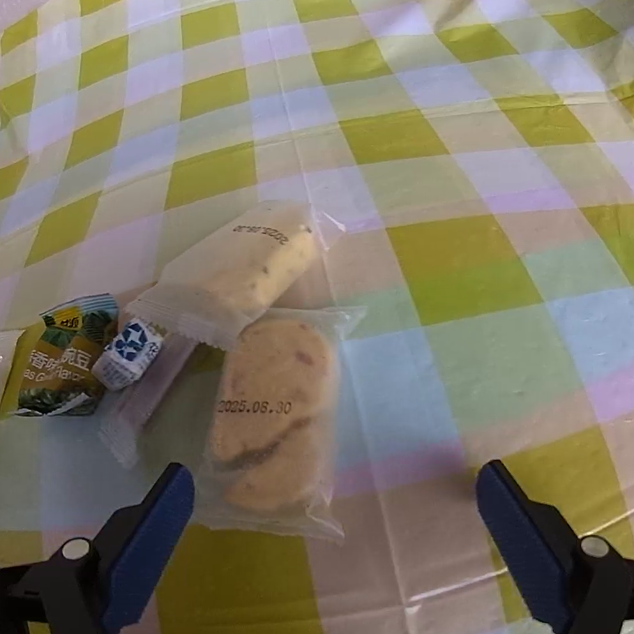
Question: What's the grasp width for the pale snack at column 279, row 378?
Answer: To grasp the pale snack at column 279, row 378, the gripper must open about 4.4 cm.

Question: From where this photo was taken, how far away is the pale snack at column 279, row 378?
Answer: The image puts the pale snack at column 279, row 378 at a depth of 12.1 cm.

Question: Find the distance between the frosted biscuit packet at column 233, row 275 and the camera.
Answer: From where the picture was taken, the frosted biscuit packet at column 233, row 275 is about 12.8 cm away.

